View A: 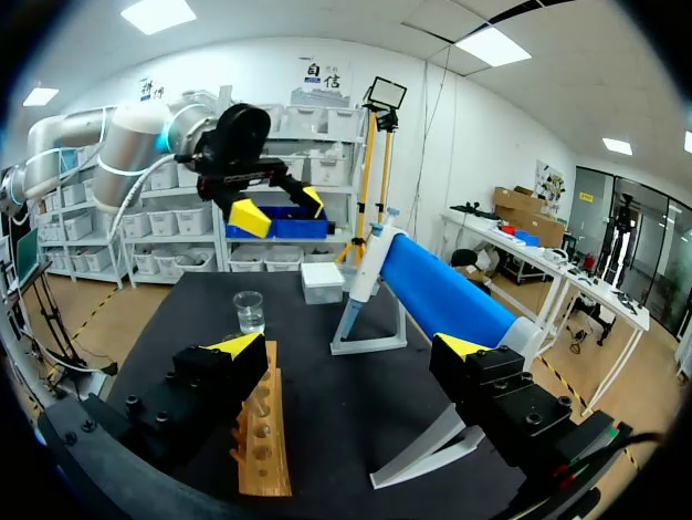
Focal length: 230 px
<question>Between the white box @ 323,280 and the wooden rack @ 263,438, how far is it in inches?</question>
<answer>Approximately 17.7 in</answer>
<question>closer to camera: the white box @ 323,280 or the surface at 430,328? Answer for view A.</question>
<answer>The surface at 430,328</answer>
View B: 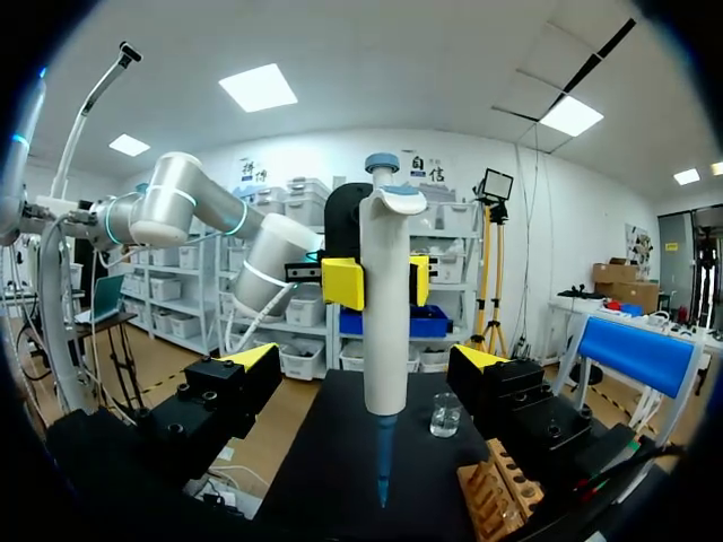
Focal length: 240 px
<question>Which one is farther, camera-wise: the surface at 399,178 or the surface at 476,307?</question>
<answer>The surface at 399,178</answer>
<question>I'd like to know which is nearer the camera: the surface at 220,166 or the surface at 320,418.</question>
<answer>The surface at 320,418</answer>
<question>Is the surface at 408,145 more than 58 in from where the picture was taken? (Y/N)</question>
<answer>Y</answer>
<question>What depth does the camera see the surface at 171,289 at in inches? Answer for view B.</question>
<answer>Approximately 87.8 in</answer>
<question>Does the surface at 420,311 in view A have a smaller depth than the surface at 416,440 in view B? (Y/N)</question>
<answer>Y</answer>
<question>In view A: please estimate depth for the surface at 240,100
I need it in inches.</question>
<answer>Approximately 69.0 in</answer>
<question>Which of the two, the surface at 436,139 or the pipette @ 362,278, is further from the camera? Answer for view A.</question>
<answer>The surface at 436,139</answer>
